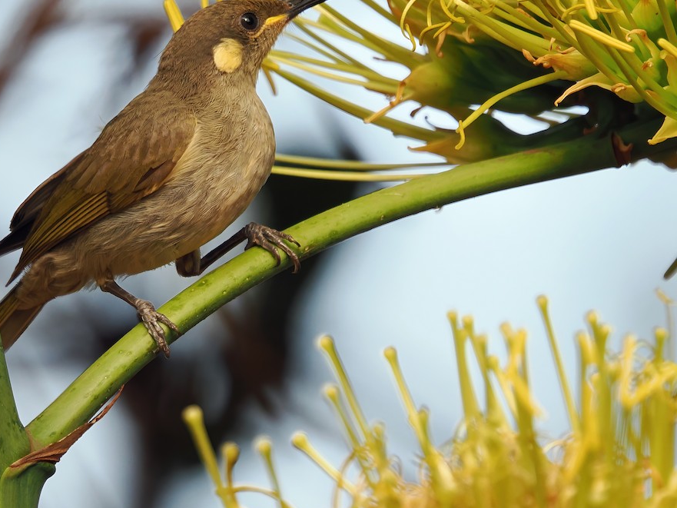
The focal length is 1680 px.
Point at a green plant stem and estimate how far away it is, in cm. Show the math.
Position in the image: (313, 244)
Opposite edges: (27, 428), (645, 124)
Size in pixels = √((645 - 27)² + (428 - 124)²) = 689 px
Physical size ≈ 17.9 cm
Distance from the camera = focal length × physical size / size in pixels = 1680 × 17.9 / 689 = 43.6 cm
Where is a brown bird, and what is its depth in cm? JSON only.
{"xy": [160, 173], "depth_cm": 56.6}
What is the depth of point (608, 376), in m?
0.381
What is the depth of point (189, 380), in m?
0.724
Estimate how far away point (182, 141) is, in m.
0.570
